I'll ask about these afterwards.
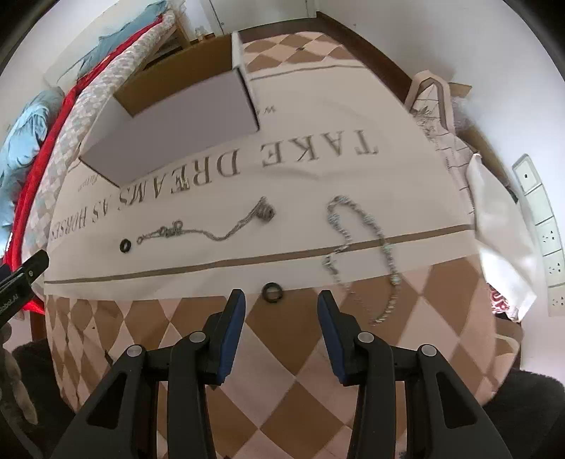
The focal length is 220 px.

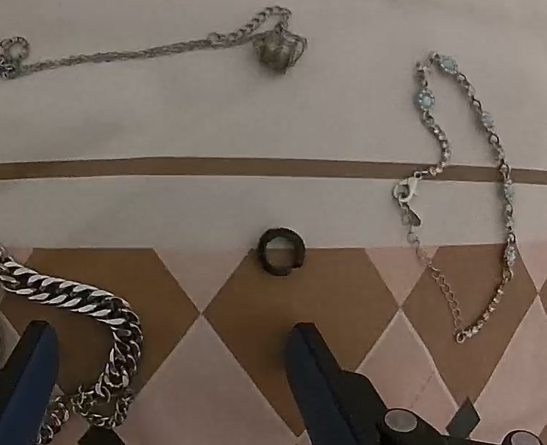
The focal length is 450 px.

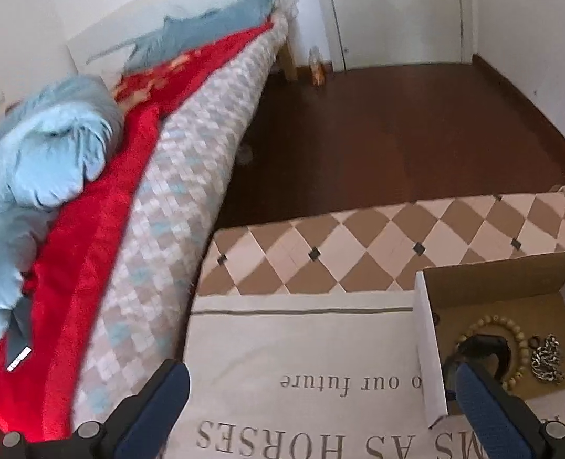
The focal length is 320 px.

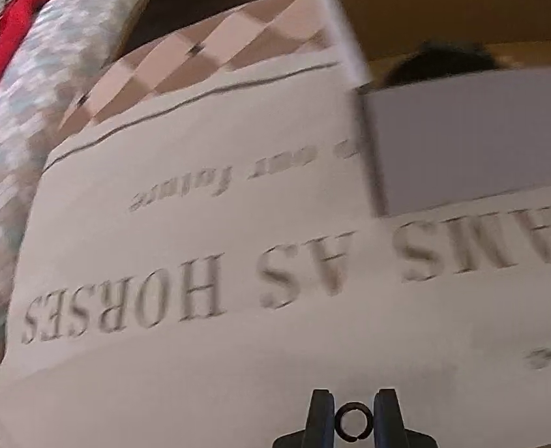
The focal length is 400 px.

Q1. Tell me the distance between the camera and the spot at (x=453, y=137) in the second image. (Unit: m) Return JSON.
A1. {"result_m": 0.137}

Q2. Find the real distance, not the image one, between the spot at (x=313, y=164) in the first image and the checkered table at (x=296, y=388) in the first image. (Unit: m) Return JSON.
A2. {"result_m": 0.163}

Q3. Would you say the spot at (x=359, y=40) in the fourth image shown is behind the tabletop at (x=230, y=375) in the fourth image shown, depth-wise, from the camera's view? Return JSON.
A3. {"result": true}

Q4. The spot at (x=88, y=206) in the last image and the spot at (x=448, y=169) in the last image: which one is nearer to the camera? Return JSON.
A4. {"result": "spot at (x=448, y=169) in the last image"}

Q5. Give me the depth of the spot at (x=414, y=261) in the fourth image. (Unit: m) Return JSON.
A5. {"result_m": 0.153}

